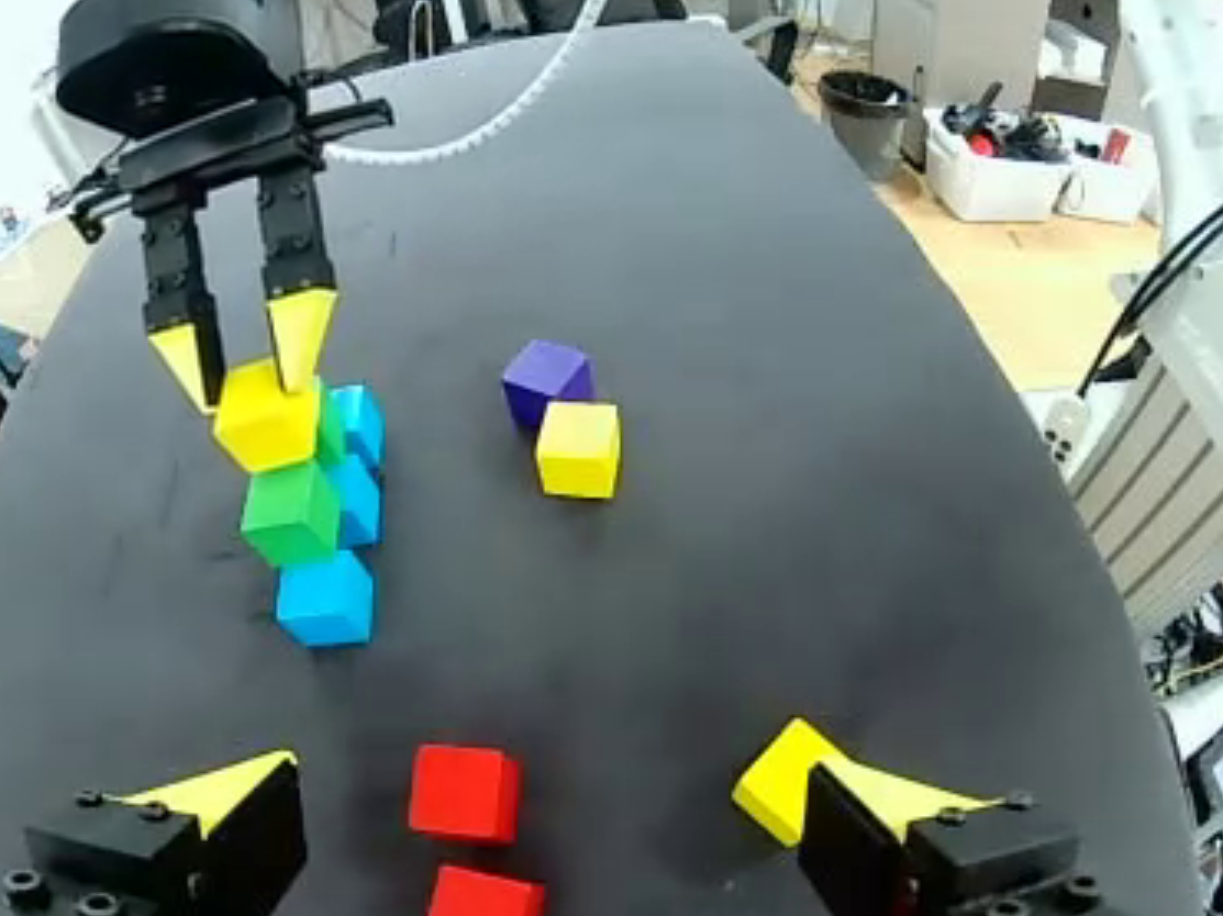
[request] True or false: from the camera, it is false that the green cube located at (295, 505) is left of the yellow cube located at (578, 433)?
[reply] false
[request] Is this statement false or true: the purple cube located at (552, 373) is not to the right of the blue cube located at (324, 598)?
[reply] false
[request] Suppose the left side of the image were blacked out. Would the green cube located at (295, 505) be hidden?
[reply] yes
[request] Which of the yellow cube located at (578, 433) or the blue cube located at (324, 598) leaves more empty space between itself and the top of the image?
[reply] the blue cube
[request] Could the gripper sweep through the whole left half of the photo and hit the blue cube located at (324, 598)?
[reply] yes
